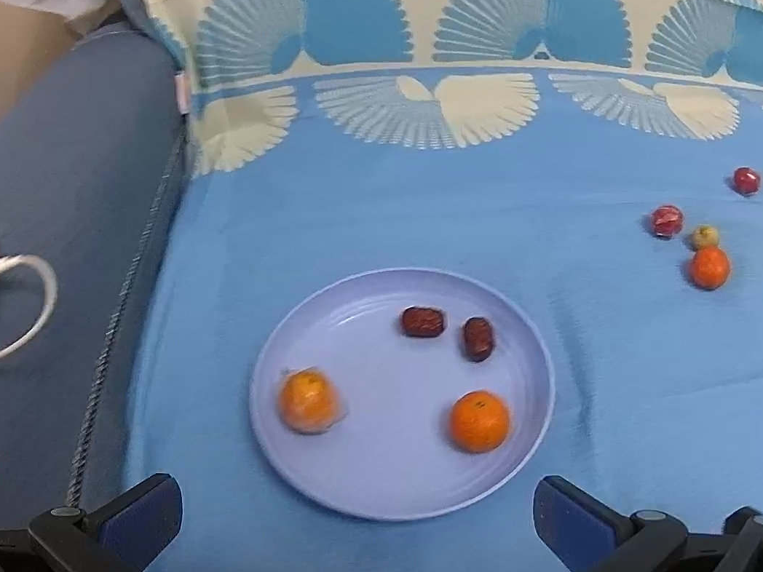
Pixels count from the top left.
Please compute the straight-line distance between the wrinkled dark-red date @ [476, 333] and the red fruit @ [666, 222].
22.8cm.
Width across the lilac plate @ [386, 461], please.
20.3cm.
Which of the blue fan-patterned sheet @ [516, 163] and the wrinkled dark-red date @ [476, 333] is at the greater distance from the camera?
The blue fan-patterned sheet.
